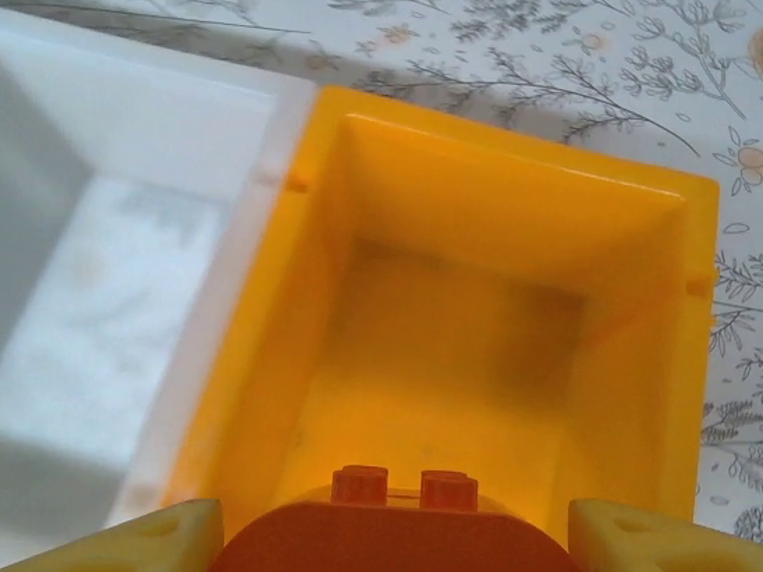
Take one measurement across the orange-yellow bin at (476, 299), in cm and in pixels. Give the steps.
Actual size ≈ 11.9 cm
Edges: (240, 301), (699, 415)
Size in pixels = √((699 − 240)² + (415 − 301)²) = 473 px
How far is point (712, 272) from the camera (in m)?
0.15
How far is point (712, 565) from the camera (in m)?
0.07
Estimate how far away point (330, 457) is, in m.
0.20
